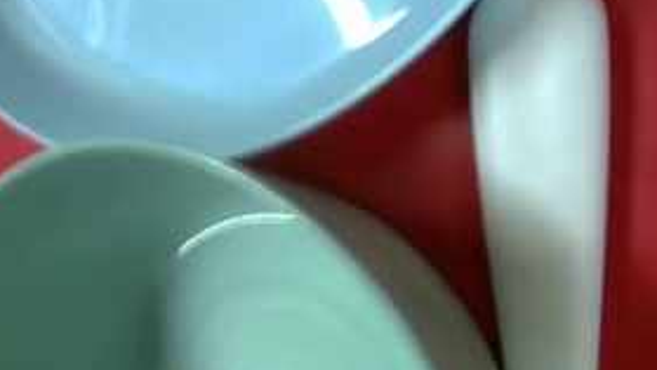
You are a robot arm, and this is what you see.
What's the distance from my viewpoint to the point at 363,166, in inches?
5.7 in.
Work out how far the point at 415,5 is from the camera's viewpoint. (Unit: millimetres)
131 mm.
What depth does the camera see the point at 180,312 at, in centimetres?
16.5 cm.
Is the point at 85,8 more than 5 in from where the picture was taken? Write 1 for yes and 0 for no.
1
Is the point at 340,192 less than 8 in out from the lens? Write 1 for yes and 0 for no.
1
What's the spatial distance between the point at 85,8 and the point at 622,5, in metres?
0.116 m.
